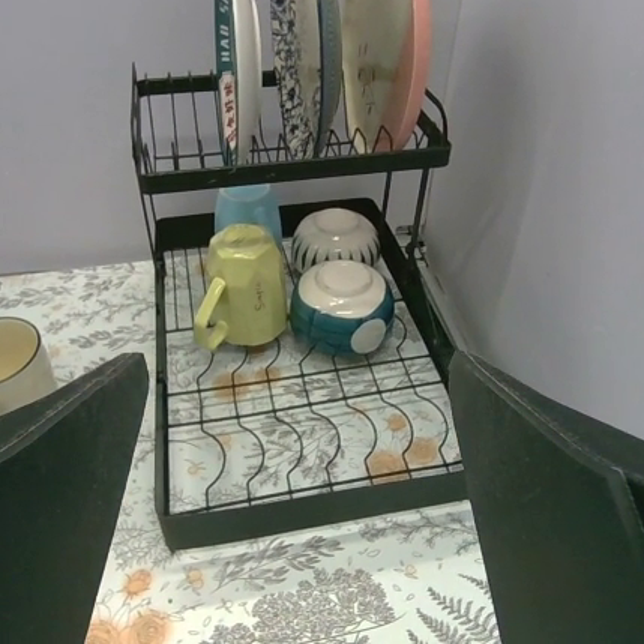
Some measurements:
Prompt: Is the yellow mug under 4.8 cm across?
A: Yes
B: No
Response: B: No

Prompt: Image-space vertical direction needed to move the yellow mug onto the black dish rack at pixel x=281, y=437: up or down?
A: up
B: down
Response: B: down

